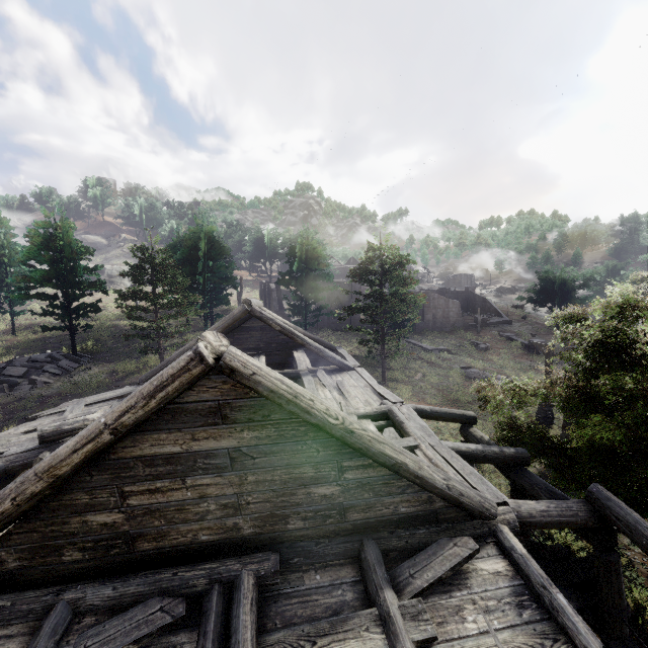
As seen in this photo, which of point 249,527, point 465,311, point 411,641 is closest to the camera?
point 411,641

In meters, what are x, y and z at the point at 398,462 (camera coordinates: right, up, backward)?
(1.13, -2.10, -4.92)

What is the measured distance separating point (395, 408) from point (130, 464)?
727 centimetres

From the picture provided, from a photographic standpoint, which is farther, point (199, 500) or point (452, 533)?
point (452, 533)

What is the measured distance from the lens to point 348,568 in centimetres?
473

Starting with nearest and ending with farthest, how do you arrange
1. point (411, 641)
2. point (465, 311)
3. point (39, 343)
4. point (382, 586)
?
1. point (411, 641)
2. point (382, 586)
3. point (39, 343)
4. point (465, 311)

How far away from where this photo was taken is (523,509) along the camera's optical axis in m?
5.71

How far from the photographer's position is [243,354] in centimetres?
446

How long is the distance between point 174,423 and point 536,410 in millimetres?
23202

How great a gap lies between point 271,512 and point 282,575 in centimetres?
83

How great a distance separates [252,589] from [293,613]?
593 mm

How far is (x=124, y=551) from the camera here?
176 inches

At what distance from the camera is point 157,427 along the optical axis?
429 cm

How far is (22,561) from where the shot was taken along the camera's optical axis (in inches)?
168

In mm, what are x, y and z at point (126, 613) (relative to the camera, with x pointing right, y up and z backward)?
(-2453, -3583, -4016)

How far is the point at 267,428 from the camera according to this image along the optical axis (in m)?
4.54

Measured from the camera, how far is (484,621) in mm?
4168

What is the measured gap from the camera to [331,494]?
486 cm

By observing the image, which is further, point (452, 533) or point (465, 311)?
point (465, 311)

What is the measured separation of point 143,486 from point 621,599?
8.71m

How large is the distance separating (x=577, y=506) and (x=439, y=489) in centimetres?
305

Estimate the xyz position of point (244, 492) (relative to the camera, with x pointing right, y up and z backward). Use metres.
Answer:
(-1.14, -2.41, -4.63)

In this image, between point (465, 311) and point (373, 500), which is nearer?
point (373, 500)
